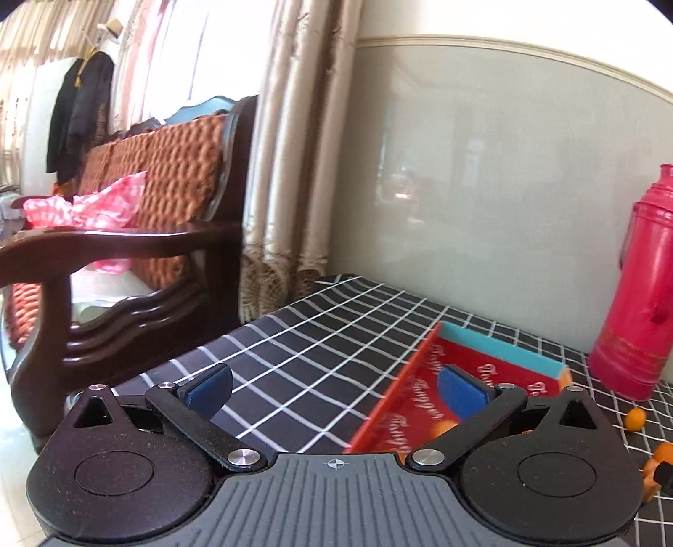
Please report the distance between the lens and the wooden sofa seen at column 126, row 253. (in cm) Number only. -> 45.3
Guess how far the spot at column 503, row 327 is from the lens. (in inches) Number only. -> 19.5
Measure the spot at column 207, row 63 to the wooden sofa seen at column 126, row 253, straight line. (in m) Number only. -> 1.010
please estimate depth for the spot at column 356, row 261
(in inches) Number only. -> 26.6
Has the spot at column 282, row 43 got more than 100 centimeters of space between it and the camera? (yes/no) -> No.
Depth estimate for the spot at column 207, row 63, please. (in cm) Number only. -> 95.4
